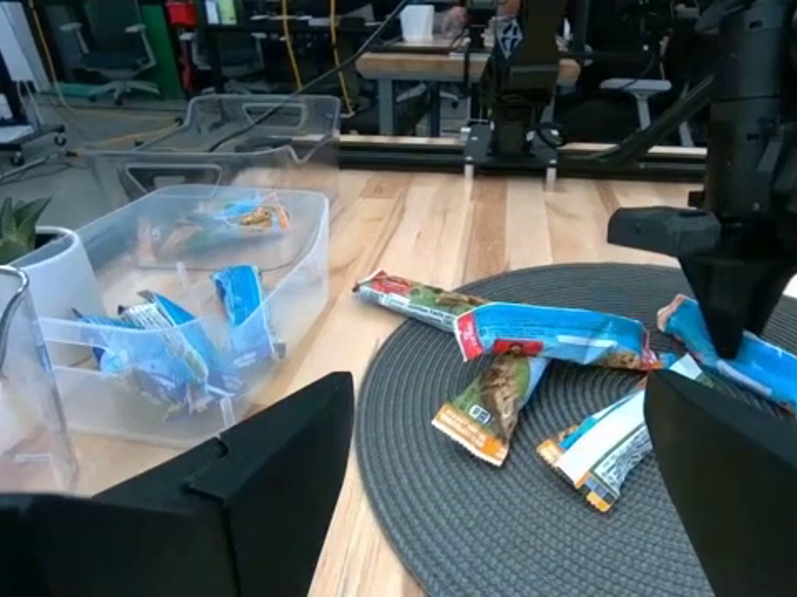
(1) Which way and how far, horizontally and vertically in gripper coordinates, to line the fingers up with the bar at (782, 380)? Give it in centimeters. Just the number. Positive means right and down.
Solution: [18.8, 9.8]
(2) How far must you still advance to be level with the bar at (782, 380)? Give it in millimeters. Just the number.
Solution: 191
